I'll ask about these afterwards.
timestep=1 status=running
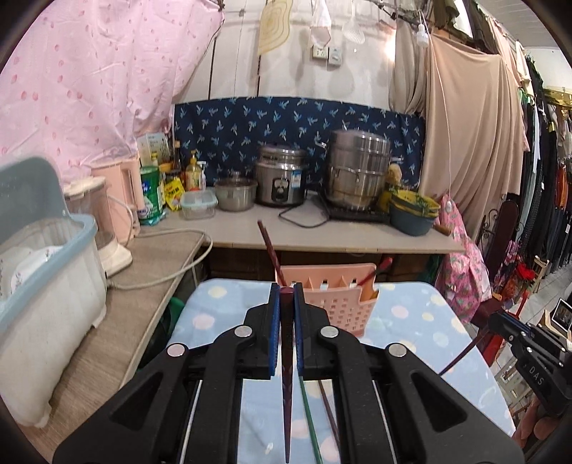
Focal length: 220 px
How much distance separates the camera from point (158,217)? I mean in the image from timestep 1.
around 73.9 centimeters
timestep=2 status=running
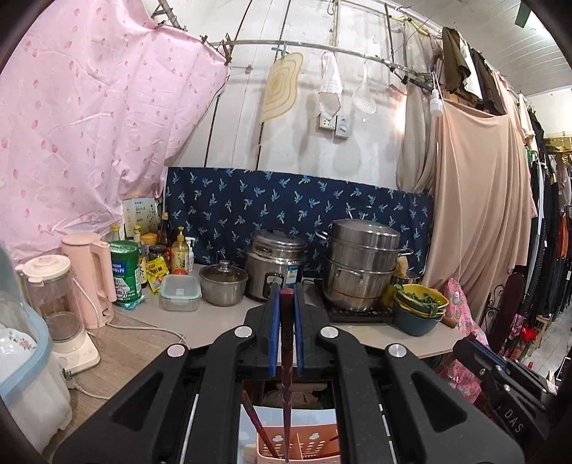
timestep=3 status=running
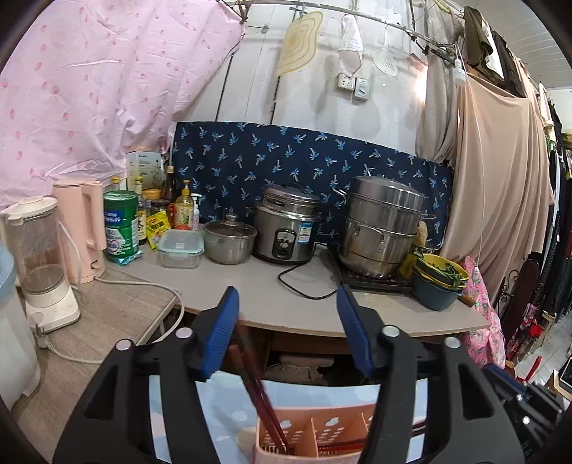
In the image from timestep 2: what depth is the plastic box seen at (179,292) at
around 65.6 centimeters
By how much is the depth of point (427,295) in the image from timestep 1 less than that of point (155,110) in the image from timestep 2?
18.3 centimeters
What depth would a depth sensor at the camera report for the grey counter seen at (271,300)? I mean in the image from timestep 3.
around 56.7 centimeters
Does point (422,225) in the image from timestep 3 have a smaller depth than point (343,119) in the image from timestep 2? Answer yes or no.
yes
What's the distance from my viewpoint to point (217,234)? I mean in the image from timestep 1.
around 70.7 centimeters
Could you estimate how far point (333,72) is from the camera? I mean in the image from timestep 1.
around 102.6 centimeters
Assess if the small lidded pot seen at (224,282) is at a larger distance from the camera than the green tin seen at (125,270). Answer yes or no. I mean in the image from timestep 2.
yes
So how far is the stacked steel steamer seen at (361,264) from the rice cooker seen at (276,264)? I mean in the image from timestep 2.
around 30.8 centimeters
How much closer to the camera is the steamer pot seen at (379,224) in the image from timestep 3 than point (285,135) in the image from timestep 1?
44.3 centimeters
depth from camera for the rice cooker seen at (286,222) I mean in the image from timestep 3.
around 73.1 centimeters
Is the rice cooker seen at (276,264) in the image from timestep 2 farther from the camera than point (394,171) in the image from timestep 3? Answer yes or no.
no
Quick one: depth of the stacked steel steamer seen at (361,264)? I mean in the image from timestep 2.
around 71.9 centimeters
